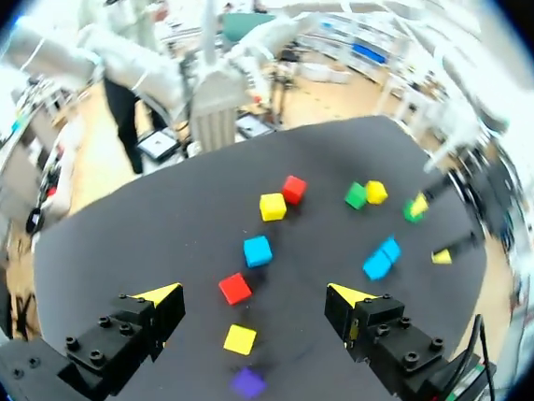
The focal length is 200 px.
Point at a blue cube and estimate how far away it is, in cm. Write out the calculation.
Location: (257, 248)
Edges: (253, 239), (261, 264)
Size in pixels = √((261 − 253)² + (264 − 239)²) = 26 px
Actual size ≈ 3.5 cm
Depth = focal length × actual size ÷ size in pixels = 200 × 3.5 ÷ 26 = 26.9 cm
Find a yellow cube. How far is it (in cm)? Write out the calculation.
Location: (273, 207)
Edges: (271, 193), (274, 219)
Size in pixels = √((274 − 271)² + (219 − 193)²) = 26 px
Actual size ≈ 3.9 cm
Depth = focal length × actual size ÷ size in pixels = 200 × 3.9 ÷ 26 = 30.0 cm
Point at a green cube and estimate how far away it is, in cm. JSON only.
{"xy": [356, 198], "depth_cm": 32.3}
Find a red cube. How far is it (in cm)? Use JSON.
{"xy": [233, 287], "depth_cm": 22.5}
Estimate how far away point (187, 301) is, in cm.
23.7
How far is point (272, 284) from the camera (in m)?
0.26
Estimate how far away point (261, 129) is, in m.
0.95
